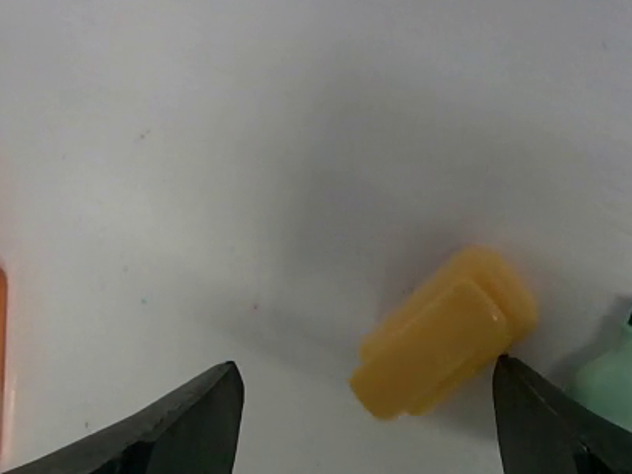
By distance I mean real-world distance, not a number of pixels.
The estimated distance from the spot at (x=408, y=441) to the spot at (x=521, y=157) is 0.08 metres.
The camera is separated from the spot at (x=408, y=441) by 0.16 metres.
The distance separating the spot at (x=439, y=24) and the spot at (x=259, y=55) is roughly 0.05 metres.
